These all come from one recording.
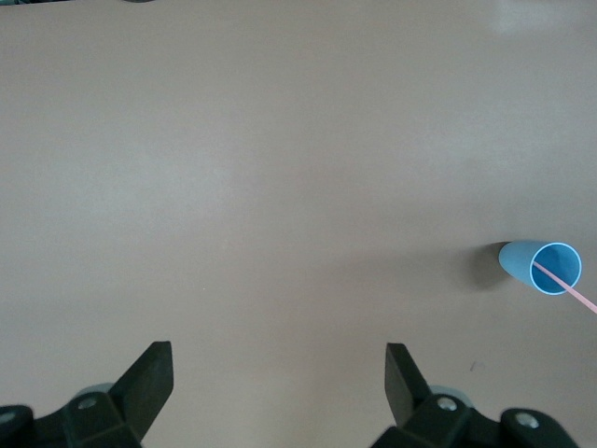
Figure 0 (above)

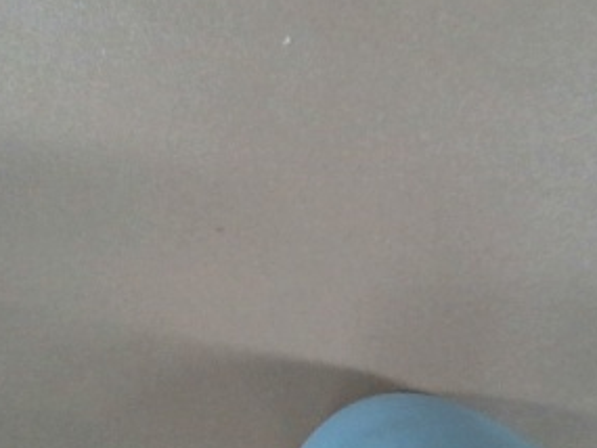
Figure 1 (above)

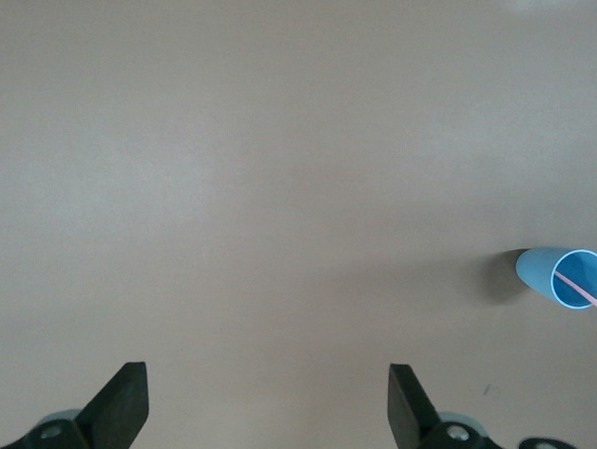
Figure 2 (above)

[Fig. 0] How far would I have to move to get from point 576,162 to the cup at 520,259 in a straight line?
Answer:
21.8 cm
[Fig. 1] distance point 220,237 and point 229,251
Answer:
0.4 cm
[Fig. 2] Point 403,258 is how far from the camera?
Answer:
62.7 cm
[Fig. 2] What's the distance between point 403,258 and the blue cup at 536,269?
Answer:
18.3 cm
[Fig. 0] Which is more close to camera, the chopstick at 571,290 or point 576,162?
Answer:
the chopstick at 571,290
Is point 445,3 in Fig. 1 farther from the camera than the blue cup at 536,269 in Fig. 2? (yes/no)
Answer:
no
